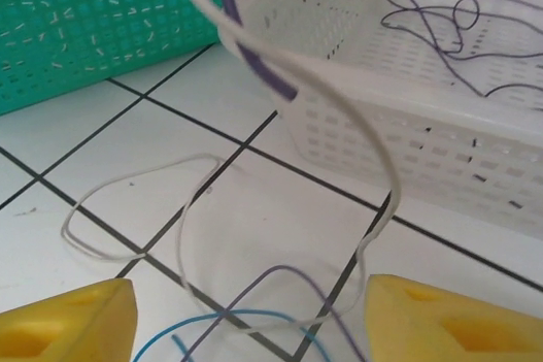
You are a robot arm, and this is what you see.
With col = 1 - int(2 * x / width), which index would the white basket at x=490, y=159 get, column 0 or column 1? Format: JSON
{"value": "column 0"}
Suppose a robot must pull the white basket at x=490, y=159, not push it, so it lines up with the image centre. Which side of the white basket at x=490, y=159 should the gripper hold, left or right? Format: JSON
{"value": "left"}
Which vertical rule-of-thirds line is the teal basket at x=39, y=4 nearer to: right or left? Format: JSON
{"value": "left"}
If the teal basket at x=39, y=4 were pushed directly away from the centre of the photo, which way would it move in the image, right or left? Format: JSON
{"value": "left"}
